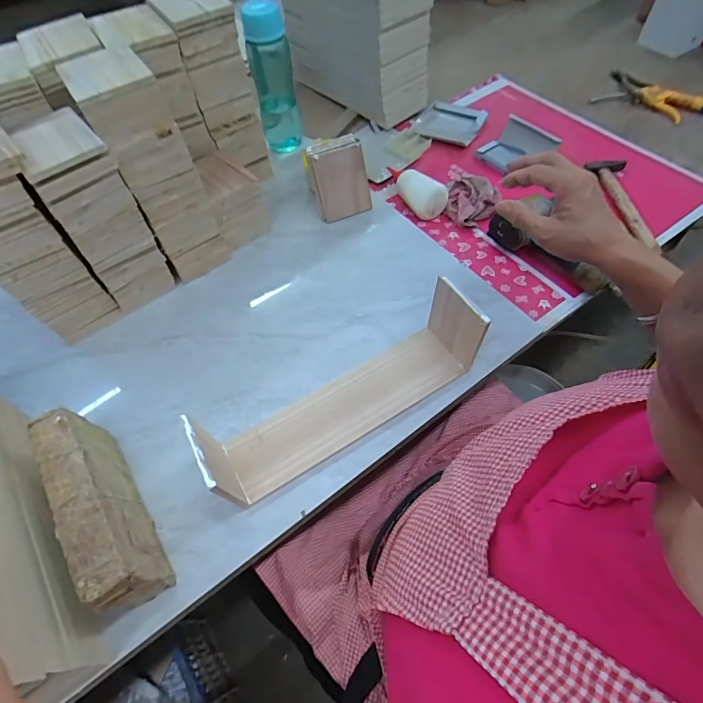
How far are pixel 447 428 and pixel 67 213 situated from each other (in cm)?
57.8

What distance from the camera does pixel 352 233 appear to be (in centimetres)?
71.7

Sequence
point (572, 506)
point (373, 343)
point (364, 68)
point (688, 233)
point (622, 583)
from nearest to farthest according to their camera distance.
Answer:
point (622, 583) < point (572, 506) < point (373, 343) < point (688, 233) < point (364, 68)

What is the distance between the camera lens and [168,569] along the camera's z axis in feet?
1.453

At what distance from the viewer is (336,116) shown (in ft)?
3.116

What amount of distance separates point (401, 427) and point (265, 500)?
0.621 ft

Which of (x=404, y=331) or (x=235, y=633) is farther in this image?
(x=235, y=633)

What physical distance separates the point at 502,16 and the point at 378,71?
0.658 metres

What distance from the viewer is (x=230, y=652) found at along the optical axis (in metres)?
0.968

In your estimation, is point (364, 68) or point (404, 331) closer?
point (404, 331)

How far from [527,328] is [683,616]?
507 millimetres

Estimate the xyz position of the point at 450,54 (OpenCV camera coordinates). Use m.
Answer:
(0.259, -0.776, 1.080)

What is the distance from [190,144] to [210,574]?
62.7 cm

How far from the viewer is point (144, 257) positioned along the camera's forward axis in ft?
1.954

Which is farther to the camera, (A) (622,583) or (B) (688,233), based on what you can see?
(B) (688,233)

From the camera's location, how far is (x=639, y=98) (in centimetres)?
90.8

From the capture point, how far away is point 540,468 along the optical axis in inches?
9.67

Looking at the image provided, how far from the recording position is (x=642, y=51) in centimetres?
102.9

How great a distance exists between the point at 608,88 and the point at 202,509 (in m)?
1.191

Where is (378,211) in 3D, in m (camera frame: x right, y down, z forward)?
(0.050, -0.252, 0.748)

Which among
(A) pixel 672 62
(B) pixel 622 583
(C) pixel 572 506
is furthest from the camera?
(A) pixel 672 62

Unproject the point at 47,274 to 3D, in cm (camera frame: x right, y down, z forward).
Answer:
(-38.6, -9.8, 52.5)

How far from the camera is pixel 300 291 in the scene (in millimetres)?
657
